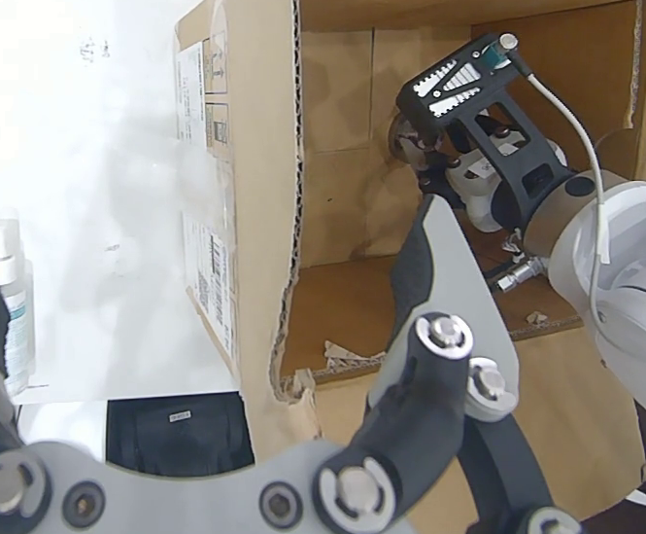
The z-distance from the camera to the spot at (520, 238) is 35.7 cm.
The estimated depth of the spot at (314, 162) from the camera is 45.5 cm.
The distance from the camera to the spot at (445, 33) minus the distance to the spot at (95, 42) comes out to 16.1 cm.
The photo places the spot at (357, 324) at a depth of 37.6 cm.
The z-distance from the camera to the spot at (354, 332) is 36.3 cm.
From the viewpoint of this photo, the spot at (369, 272) is 47.7 cm away.
The spot at (357, 324) lies at a distance from the spot at (95, 42) of about 29.8 cm.
